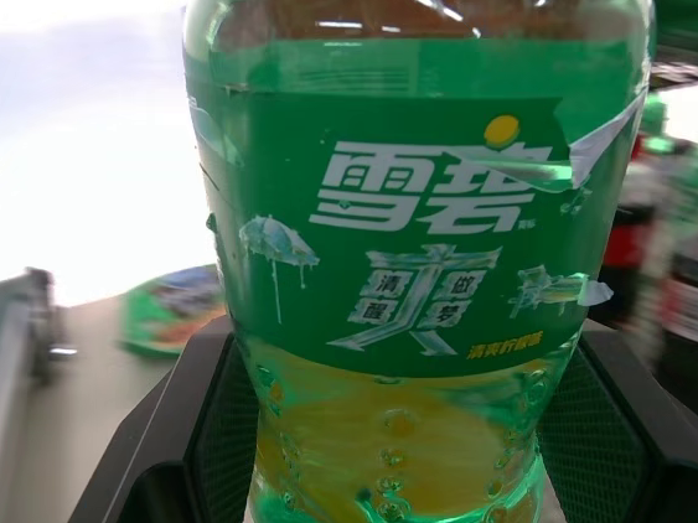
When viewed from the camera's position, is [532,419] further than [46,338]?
No

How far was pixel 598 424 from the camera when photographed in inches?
2.68

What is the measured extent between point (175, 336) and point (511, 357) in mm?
408

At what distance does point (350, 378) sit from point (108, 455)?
0.105 feet

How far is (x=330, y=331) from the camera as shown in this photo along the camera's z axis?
0.200 feet

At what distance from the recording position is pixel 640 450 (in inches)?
2.40

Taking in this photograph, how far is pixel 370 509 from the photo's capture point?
0.074 metres

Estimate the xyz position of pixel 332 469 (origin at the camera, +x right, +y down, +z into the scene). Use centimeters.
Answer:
(-0.2, 3.1, 7.3)

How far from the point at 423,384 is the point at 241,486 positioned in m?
0.032

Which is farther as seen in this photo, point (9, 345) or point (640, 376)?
point (9, 345)

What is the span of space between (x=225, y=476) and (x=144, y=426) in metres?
0.013

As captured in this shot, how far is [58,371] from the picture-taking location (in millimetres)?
462

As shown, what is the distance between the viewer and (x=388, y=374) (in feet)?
0.207

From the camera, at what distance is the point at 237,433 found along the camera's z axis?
0.071 metres

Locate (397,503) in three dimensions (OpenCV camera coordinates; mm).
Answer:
(7, 37, 73)

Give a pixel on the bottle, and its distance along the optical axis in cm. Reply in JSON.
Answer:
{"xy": [401, 281], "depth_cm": 5.8}

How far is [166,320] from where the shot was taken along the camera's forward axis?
45.3cm

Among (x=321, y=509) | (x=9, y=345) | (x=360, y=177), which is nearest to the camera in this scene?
(x=360, y=177)
